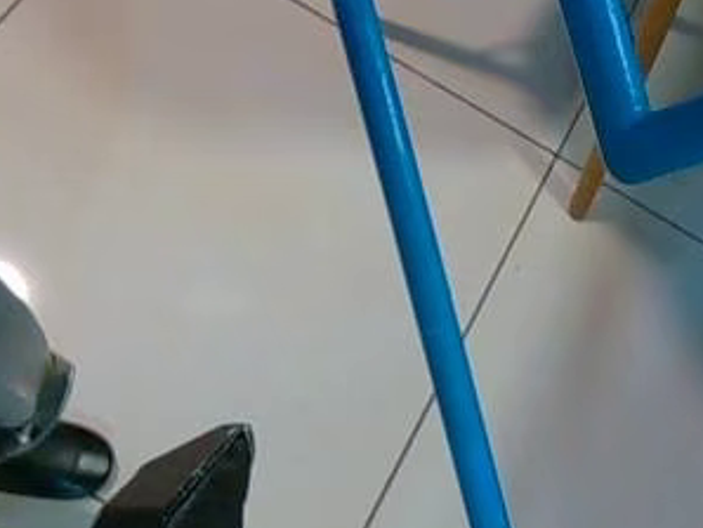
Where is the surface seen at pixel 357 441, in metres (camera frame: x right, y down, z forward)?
(0.006, 0.161, 0.858)

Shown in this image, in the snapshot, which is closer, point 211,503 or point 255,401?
point 211,503

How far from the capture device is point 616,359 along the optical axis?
926 mm

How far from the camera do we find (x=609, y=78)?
10.2cm

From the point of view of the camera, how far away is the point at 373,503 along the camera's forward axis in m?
0.841

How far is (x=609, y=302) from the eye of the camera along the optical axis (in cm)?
95.1

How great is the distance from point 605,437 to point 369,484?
236mm

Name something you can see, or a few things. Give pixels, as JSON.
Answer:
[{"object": "blue bars", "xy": [437, 338]}]

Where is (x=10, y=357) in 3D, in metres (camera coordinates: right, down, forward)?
(-0.181, 0.051, 0.531)

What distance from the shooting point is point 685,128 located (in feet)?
0.316

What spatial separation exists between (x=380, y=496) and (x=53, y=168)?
42.6 cm

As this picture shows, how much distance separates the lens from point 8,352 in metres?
0.525

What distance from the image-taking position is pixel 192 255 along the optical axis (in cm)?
90.0

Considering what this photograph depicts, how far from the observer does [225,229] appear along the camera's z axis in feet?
3.002

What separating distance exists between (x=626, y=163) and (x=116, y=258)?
822mm

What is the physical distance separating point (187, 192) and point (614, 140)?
2.772ft
